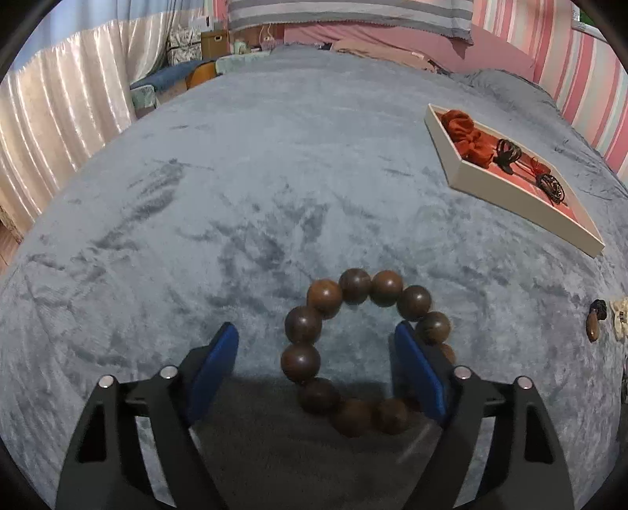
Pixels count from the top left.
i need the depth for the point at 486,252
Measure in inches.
About 6.5 in.
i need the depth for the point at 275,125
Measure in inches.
About 10.8 in.
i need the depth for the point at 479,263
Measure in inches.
About 6.2 in.
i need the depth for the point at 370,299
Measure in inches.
About 5.5 in.
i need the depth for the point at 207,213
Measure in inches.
About 6.8 in.
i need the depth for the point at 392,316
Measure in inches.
About 5.3 in.
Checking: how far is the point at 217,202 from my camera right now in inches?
About 7.1 in.
